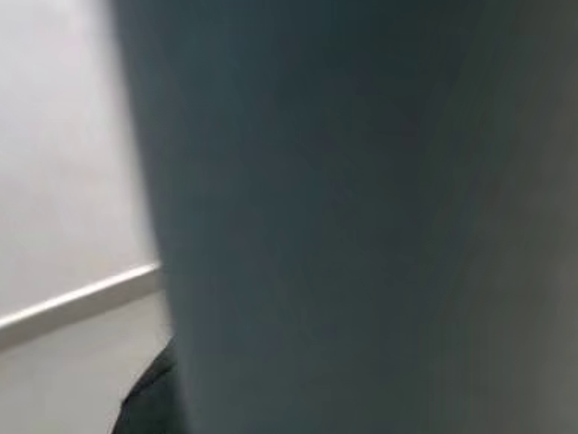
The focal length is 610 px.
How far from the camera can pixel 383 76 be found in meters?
0.045

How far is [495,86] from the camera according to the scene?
44mm

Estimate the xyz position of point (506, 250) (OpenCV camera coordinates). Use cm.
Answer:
(1.7, 0.3, 4.8)

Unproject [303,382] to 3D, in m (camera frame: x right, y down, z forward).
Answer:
(0.001, 0.015, 0.057)

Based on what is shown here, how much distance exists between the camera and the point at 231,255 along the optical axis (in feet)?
0.178

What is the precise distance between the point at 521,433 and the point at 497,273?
17 millimetres

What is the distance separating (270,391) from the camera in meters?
0.059

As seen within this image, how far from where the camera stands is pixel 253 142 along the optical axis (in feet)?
0.159

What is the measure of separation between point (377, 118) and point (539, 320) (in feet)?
0.072

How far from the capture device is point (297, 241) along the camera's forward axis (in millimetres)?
51

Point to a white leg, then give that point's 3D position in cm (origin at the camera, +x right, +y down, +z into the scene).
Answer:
(426, 204), at (1.1, -0.1, 4.7)

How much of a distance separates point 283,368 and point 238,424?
1.0cm

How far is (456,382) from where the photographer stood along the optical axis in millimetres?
53

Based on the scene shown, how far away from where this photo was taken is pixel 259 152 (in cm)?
4.9

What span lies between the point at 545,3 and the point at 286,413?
4.2 cm
